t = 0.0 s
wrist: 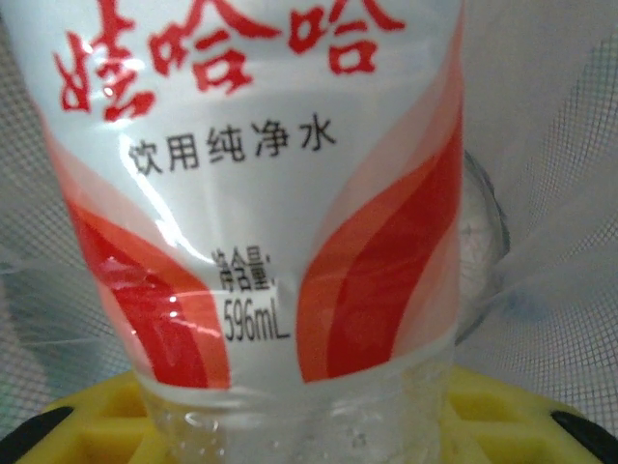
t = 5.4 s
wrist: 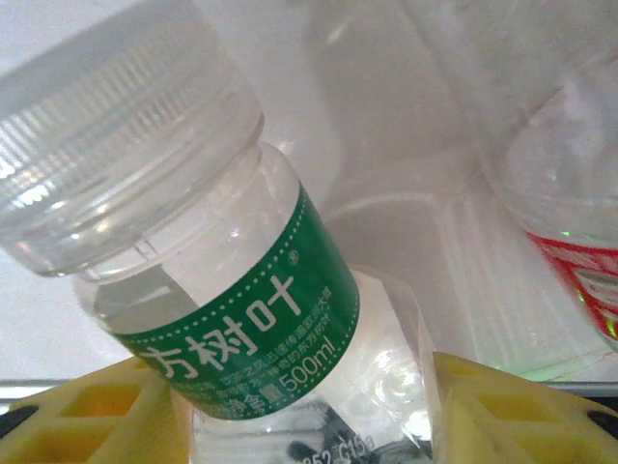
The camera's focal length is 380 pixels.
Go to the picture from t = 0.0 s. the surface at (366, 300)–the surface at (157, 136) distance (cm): 4
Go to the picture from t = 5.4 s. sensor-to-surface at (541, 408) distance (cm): 7
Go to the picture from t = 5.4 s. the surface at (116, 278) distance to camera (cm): 6
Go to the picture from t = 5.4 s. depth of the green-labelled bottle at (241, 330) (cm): 6
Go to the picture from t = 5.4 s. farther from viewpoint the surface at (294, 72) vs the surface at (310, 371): surface at (294, 72)
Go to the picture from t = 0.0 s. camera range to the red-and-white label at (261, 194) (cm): 5
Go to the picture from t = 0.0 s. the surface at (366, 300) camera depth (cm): 6
